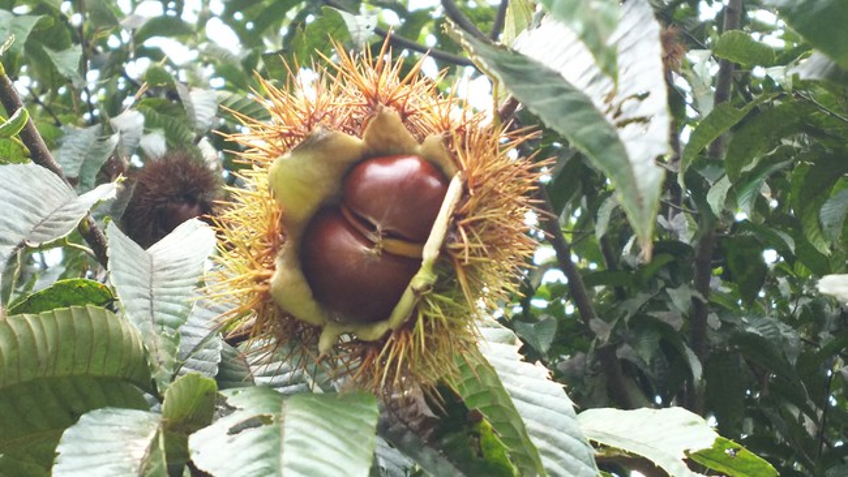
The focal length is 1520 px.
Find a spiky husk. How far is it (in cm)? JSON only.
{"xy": [465, 250], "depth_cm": 40.1}
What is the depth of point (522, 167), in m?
0.418
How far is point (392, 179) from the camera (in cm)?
41.7
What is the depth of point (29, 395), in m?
0.407
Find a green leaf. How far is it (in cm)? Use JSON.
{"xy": [159, 287], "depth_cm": 42.4}
